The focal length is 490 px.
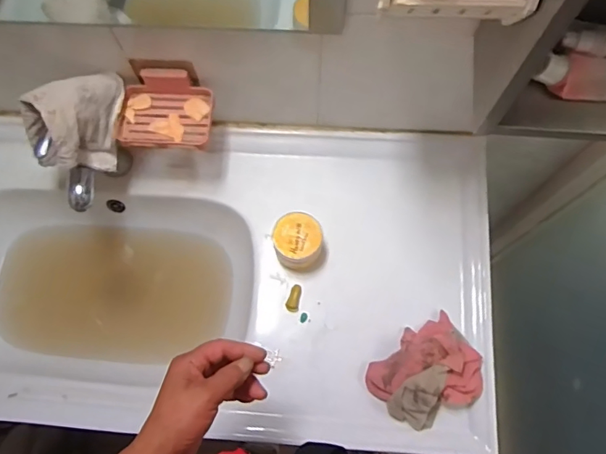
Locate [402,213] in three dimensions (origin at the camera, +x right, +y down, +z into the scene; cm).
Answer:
(14.7, -2.0, 73.9)

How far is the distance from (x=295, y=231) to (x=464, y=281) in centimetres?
25.0

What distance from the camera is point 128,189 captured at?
77.5 centimetres

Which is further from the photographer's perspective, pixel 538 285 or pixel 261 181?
pixel 538 285

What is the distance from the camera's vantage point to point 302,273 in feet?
2.347

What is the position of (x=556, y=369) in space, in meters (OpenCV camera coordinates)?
(0.459, 0.259, 0.901)

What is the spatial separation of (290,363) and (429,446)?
208 millimetres

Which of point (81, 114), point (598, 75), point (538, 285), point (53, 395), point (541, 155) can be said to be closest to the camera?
point (598, 75)

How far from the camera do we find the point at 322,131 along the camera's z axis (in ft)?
2.537

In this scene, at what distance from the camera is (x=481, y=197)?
0.723 m

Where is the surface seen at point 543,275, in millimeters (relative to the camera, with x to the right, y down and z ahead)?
(460, 94, 958)

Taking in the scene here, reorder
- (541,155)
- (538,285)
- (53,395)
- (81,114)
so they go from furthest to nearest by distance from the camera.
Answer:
(538,285) → (541,155) → (53,395) → (81,114)

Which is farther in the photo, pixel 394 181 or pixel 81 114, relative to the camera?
pixel 394 181

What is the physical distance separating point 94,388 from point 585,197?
2.730 ft

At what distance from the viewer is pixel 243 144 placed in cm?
77.4

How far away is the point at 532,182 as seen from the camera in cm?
89.8

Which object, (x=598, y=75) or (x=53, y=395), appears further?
(x=53, y=395)

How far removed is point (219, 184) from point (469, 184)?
1.229ft

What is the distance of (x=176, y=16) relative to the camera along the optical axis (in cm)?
82.8

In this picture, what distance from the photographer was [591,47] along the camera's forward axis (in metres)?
0.506

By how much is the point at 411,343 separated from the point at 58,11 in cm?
62.3

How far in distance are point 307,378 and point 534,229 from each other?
1.886 ft

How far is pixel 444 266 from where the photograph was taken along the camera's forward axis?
2.335 feet
